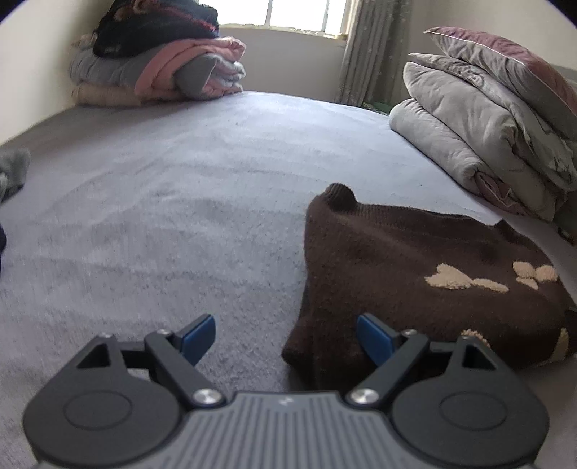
range to the brown knitted sweater located at <415, 267>: 21.7 cm
3D dist the grey bed located at <180, 202> to the brown knitted sweater located at <415, 267>: 26.3 cm
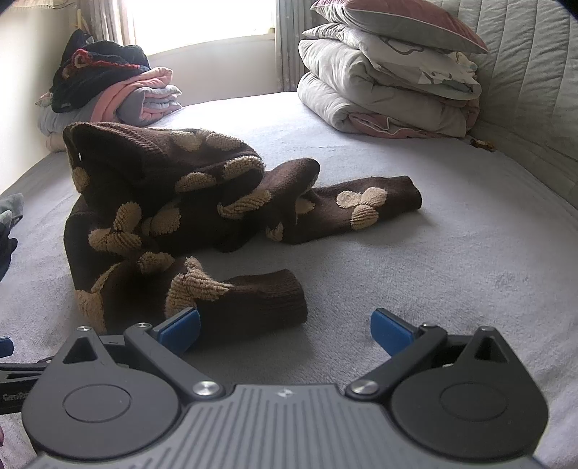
range to the spot at pixel <250, 63>: 198.7 cm
3D dist the spot at pixel <446, 248> to the bed located at <452, 253>: 1.0 cm
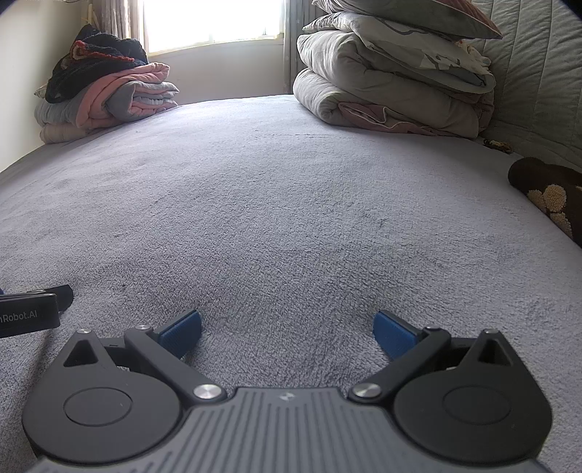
range to the spot at pixel <470, 55>: 43.3 cm
3D dist the spot at pixel <336, 207> to the spot at pixel <470, 55>: 63.9 cm
